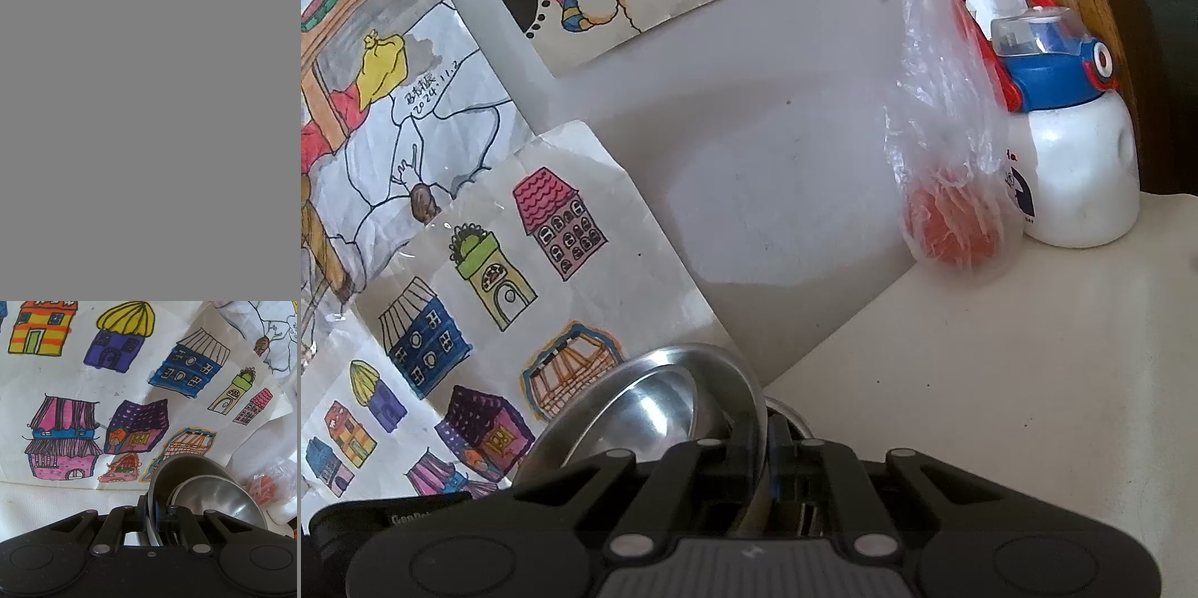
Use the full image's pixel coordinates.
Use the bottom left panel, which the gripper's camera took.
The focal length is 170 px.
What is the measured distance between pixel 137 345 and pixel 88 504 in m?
0.177

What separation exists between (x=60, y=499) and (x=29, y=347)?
0.539ft

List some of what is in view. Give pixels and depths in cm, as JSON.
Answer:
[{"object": "steel bowl", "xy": [186, 468], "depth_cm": 19.5}]

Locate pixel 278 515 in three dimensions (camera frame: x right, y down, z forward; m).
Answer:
(0.335, 0.164, 0.320)

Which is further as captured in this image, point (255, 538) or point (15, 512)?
point (15, 512)

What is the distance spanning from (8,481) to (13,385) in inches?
4.92

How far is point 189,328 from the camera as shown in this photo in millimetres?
98

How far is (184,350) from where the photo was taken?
11.2 cm

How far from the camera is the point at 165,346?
10.6 cm

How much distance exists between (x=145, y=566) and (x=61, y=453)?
14.0cm

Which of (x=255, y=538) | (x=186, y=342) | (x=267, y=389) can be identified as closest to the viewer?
(x=255, y=538)

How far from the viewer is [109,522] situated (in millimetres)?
79

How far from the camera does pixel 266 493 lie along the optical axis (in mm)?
310

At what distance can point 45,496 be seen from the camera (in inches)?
6.69

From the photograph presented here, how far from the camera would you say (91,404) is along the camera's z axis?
12.7 cm

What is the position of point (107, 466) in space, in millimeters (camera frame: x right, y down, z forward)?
(-46, 19, 186)

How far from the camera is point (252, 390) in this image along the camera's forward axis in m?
0.162

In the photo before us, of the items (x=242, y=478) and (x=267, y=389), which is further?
(x=242, y=478)
